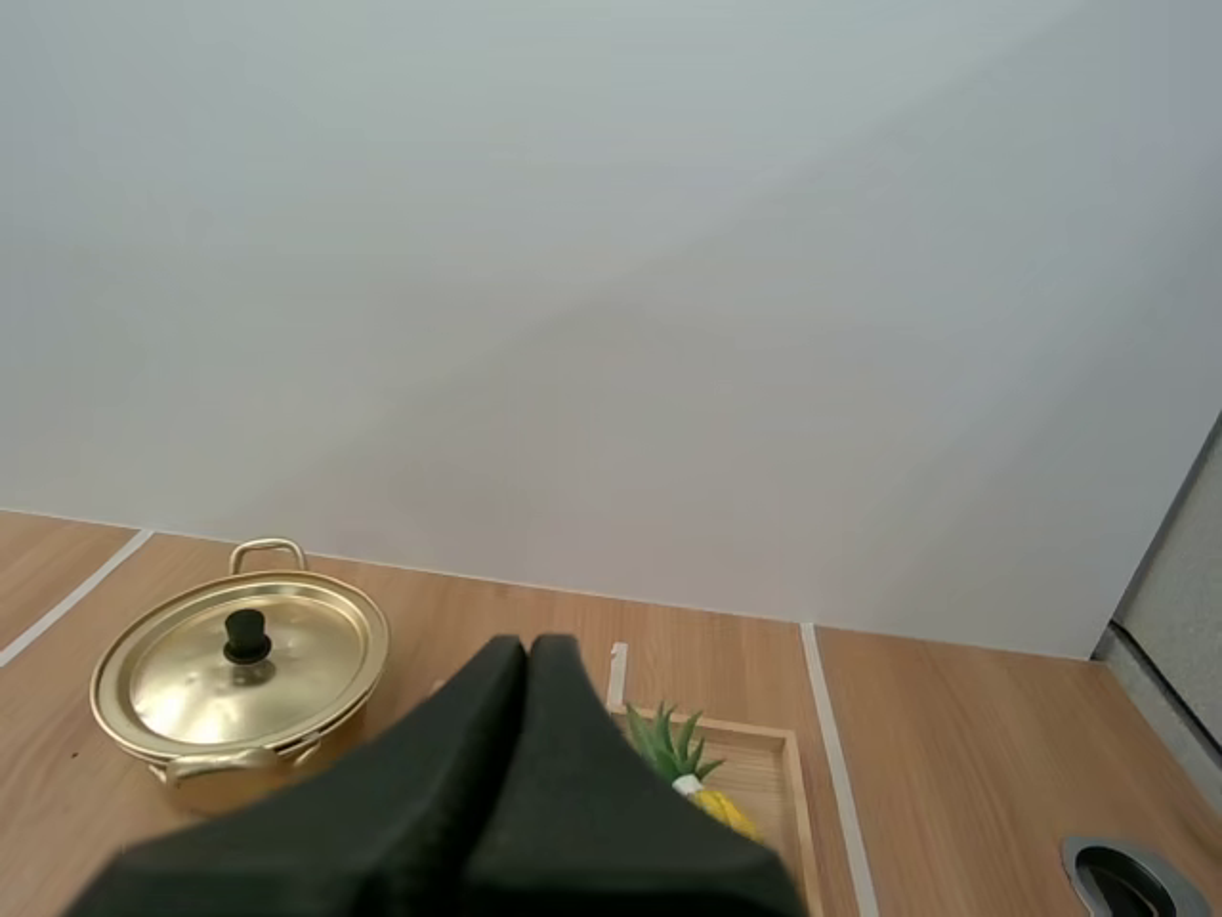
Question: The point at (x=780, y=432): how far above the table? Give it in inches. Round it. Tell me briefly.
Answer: Relative to the table, the height of the point at (x=780, y=432) is 7 inches.

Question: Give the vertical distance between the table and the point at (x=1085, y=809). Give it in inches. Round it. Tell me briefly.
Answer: Relative to the table, the height of the point at (x=1085, y=809) is 0 inches.

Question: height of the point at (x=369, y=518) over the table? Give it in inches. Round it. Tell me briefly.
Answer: Relative to the table, the height of the point at (x=369, y=518) is 2 inches.

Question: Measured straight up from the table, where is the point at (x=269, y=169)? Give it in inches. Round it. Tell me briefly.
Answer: Measured up from the table, the point at (x=269, y=169) is at 13 inches.

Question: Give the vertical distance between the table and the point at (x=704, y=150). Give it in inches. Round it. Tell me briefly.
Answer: Measured up from the table, the point at (x=704, y=150) is at 15 inches.

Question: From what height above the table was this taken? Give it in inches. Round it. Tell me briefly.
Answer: The camera is 17 inches above the table.

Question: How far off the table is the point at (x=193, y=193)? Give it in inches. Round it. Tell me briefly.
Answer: The point at (x=193, y=193) is 12 inches above the table.

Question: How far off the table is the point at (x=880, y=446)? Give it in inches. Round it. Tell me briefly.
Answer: The point at (x=880, y=446) is 7 inches above the table.

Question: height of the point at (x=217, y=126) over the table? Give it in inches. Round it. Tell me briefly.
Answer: Measured up from the table, the point at (x=217, y=126) is at 14 inches.

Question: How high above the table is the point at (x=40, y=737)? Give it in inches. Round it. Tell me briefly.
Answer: Measured up from the table, the point at (x=40, y=737) is at 0 inches.

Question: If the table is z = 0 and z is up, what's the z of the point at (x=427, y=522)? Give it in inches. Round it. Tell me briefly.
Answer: Relative to the table, the height of the point at (x=427, y=522) is 2 inches.

